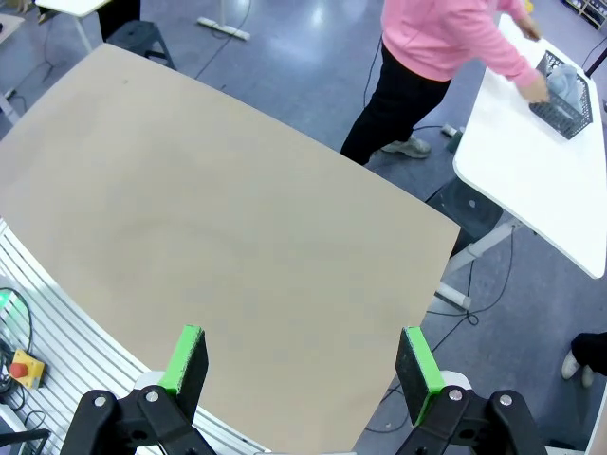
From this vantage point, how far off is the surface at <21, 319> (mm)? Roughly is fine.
660 mm
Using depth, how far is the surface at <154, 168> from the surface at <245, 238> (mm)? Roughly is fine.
271 mm
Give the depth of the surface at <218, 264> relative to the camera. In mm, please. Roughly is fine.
641 mm
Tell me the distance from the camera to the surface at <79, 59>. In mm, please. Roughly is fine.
1995 mm
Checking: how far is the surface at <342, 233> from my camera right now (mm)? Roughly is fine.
691 mm
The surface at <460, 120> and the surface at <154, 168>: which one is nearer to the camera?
the surface at <154, 168>
